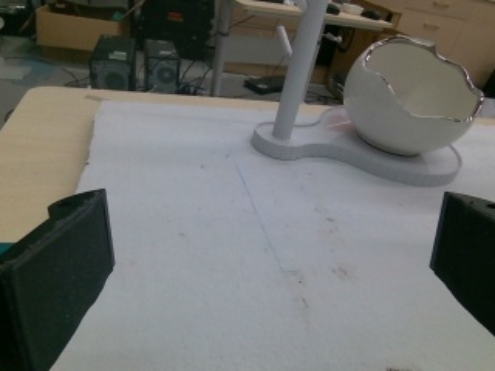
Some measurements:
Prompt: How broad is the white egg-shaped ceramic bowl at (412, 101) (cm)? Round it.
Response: approximately 13 cm

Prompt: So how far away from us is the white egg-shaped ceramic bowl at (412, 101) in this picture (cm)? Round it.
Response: approximately 41 cm

